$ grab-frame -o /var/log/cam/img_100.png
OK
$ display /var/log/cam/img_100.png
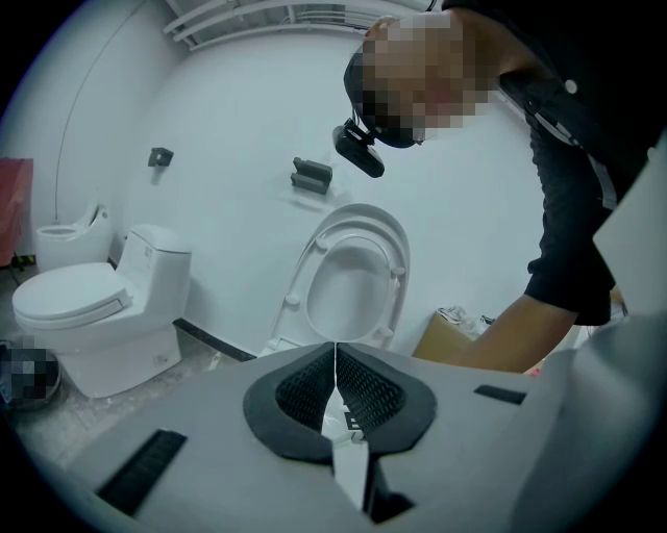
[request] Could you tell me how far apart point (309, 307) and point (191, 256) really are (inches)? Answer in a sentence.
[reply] My estimate is 32.2 inches.
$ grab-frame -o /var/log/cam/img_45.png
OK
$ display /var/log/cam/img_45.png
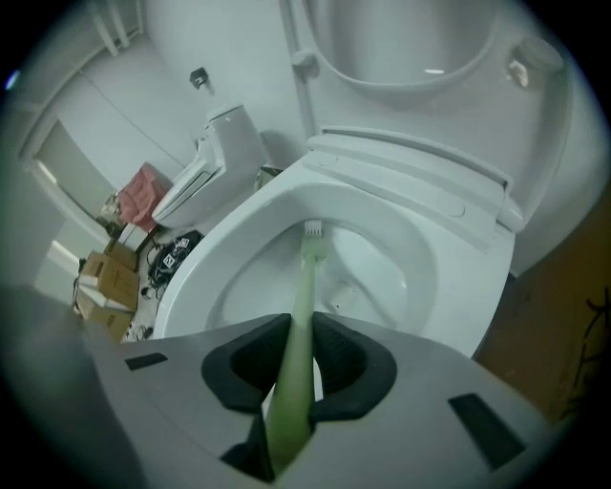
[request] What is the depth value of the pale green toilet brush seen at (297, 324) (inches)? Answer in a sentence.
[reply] It's roughly 4.0 inches from the lens.
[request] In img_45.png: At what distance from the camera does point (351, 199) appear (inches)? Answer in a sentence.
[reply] It's roughly 8.4 inches from the lens.
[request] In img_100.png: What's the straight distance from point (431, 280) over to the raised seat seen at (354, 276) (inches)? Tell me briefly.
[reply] Just about 18.8 inches.
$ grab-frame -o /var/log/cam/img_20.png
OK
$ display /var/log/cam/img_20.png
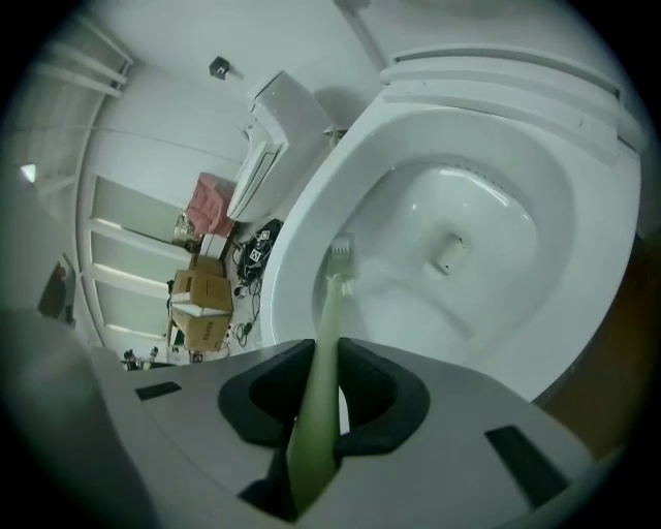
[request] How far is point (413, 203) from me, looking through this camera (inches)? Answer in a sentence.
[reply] Point (413, 203) sits about 11.0 inches away.
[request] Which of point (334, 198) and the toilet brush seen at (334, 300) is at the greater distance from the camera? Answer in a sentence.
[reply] My answer is point (334, 198).
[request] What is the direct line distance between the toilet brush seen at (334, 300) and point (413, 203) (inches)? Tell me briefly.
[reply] Roughly 10.3 inches in a straight line.
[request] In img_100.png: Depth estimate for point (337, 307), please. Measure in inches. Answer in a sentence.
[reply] Point (337, 307) sits about 20.8 inches away.
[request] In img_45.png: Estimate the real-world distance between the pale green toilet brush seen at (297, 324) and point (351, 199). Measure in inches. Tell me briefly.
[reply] Looks like 7.4 inches.
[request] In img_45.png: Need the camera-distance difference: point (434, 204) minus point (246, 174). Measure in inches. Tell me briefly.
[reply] About -22.1 inches.
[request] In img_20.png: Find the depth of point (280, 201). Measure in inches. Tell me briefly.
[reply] 32.2 inches.
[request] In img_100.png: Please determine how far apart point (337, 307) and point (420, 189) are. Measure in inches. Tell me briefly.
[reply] Just about 26.7 inches.
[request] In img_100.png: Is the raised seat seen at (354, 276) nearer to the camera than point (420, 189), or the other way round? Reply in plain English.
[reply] The raised seat seen at (354, 276), by the look of it.
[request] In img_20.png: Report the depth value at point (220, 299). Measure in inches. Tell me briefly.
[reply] Maybe 59.9 inches.
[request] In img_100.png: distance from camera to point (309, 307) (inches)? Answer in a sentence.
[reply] That's 19.4 inches.
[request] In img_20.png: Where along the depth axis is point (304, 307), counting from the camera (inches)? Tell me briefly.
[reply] 9.9 inches.
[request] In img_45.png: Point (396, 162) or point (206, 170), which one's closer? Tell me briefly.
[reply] Should be point (396, 162).
